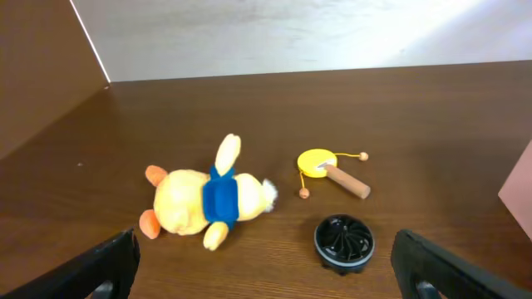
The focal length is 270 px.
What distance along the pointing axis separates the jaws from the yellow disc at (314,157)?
23.9cm
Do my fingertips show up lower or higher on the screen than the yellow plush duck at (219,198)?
Lower
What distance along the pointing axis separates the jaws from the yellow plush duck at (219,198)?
14.3cm
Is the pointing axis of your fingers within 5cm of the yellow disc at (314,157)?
No
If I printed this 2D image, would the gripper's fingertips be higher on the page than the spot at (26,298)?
Yes
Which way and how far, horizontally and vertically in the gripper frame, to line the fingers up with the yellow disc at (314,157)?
6.1cm right, 8.9cm down
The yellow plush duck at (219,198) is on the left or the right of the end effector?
Left
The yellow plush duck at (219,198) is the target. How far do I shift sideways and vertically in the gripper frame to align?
4.6cm left, 8.5cm down
